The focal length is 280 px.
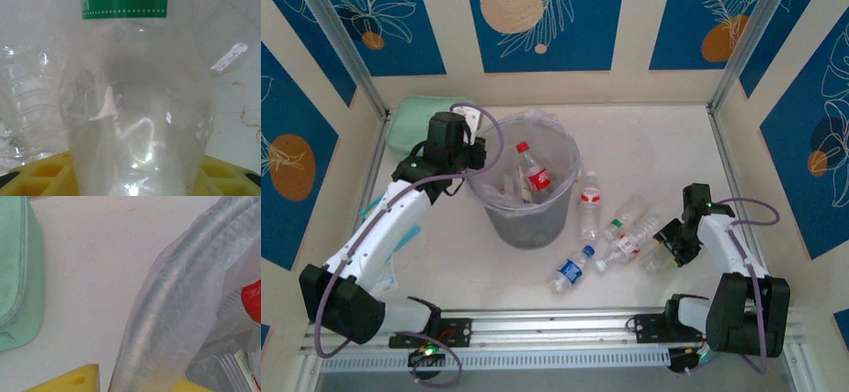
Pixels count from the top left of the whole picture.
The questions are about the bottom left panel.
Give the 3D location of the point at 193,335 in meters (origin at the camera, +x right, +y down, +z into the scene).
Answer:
(0.018, 0.012, 0.082)

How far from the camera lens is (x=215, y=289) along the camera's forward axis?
0.293 ft

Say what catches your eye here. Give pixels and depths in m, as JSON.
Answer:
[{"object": "bin", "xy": [180, 297], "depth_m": 0.082}]

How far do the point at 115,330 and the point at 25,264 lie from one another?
0.468ft

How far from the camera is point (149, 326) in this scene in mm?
74

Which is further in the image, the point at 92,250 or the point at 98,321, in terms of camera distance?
the point at 92,250

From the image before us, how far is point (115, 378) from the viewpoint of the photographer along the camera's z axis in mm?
70

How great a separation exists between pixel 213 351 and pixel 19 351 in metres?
0.25

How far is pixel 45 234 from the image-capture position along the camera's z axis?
44.2cm

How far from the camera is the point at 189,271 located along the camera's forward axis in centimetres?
8.5

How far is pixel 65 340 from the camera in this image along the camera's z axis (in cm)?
36.9

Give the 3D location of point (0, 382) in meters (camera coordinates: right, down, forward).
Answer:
(-0.162, 0.112, 0.346)

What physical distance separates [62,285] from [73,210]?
0.465ft

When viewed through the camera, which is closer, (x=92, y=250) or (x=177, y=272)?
(x=177, y=272)

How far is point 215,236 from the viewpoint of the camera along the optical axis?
9.2 cm

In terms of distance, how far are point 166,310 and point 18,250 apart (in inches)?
11.41

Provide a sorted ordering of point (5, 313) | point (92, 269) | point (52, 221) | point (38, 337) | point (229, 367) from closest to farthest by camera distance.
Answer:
point (229, 367)
point (5, 313)
point (38, 337)
point (92, 269)
point (52, 221)

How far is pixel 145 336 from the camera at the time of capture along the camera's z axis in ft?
0.24
